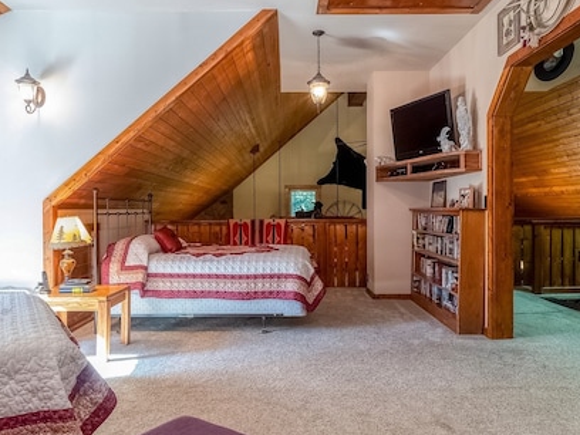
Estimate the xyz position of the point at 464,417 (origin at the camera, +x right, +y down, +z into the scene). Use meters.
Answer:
(0.95, 1.09, 2.34)

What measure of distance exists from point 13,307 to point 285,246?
3119 mm

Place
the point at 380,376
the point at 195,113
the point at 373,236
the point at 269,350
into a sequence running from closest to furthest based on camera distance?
the point at 380,376
the point at 269,350
the point at 195,113
the point at 373,236

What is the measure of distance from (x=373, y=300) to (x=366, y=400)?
285 cm

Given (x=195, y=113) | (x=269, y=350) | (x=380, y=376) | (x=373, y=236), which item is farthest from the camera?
(x=373, y=236)

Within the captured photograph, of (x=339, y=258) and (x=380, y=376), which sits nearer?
(x=380, y=376)

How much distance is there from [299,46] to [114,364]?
348 centimetres

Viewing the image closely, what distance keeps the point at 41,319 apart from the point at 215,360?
1572 mm

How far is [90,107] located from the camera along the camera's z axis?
12.6ft

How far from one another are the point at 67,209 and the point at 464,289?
3.74m

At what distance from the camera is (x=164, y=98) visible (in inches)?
151

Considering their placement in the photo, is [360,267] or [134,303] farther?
[360,267]

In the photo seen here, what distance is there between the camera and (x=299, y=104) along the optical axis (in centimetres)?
693

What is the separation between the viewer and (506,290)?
3.75 meters

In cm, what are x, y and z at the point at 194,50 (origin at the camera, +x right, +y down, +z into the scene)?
(-85, -149, 384)

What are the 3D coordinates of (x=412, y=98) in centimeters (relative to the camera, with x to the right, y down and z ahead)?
(156, -150, 540)

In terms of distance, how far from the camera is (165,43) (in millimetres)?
3839

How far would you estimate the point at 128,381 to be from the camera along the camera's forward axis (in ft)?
9.44

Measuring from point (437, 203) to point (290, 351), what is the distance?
2.66 m

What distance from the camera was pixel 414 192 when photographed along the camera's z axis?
5.45 m

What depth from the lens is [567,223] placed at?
5540 millimetres

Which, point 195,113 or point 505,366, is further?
point 195,113

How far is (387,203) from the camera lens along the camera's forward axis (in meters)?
5.45
